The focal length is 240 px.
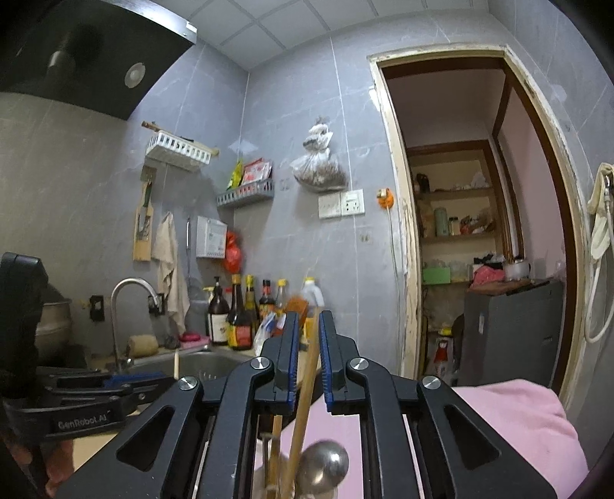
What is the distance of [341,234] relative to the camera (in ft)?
2.698

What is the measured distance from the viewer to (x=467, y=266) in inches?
63.53

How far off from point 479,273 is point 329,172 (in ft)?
4.689

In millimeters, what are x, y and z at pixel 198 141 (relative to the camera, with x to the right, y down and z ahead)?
(-487, -526, 908)

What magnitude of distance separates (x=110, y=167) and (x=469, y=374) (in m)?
1.928

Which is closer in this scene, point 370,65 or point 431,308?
point 370,65

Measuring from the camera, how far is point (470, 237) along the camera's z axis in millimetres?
1641

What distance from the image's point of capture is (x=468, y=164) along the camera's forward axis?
166.6cm

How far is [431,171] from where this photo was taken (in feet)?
6.067

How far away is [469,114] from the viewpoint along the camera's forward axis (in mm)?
1393

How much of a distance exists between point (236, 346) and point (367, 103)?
1058 millimetres

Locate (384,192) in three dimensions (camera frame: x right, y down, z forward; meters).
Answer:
(0.264, -0.209, 0.730)

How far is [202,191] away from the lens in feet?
3.088

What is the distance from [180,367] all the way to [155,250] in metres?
0.417

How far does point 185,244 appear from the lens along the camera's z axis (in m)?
0.855

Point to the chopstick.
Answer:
(303,407)

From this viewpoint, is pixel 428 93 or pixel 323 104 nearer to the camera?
pixel 323 104

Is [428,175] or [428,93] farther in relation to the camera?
[428,175]
